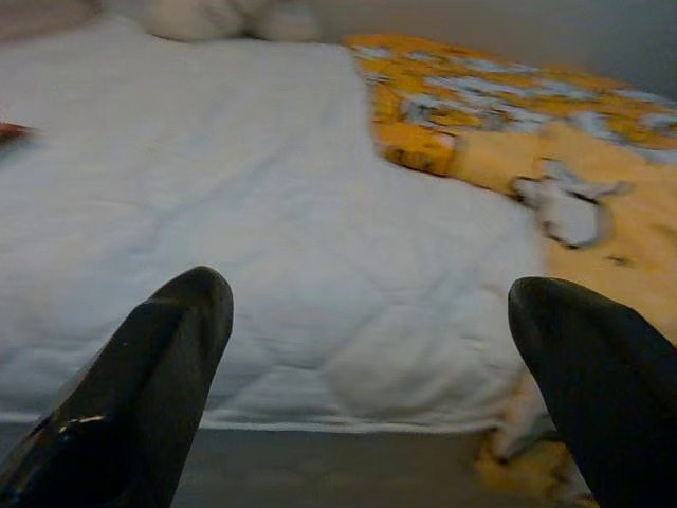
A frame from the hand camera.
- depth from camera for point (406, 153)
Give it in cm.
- About 58 cm.
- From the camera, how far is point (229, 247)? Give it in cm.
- 39 cm.
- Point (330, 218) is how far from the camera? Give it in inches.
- 18 in from the camera.
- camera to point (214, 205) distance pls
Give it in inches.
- Depth: 18 in.
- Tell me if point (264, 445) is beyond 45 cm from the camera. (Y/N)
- N
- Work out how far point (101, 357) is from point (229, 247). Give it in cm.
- Around 34 cm.
